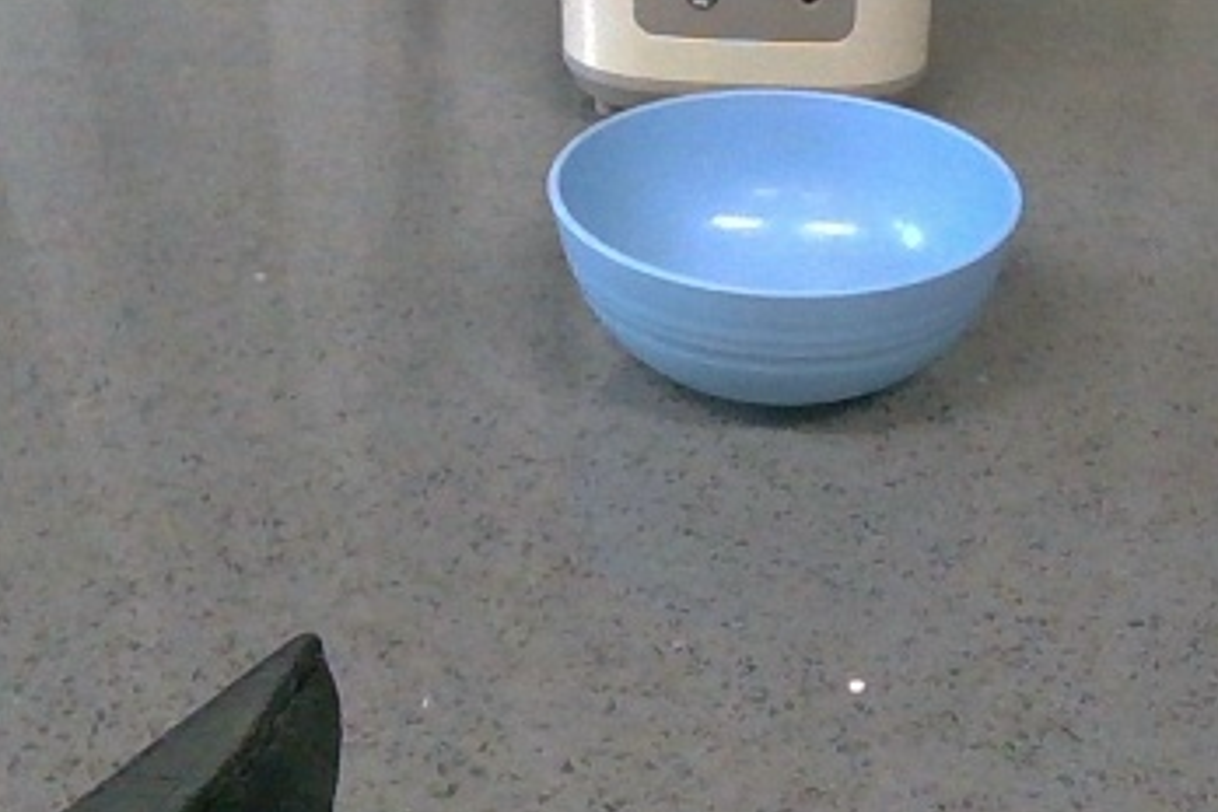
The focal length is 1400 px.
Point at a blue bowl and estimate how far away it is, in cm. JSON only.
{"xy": [782, 243], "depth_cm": 46.6}
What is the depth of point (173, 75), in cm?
61.1
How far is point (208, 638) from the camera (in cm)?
31.4
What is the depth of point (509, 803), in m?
0.278
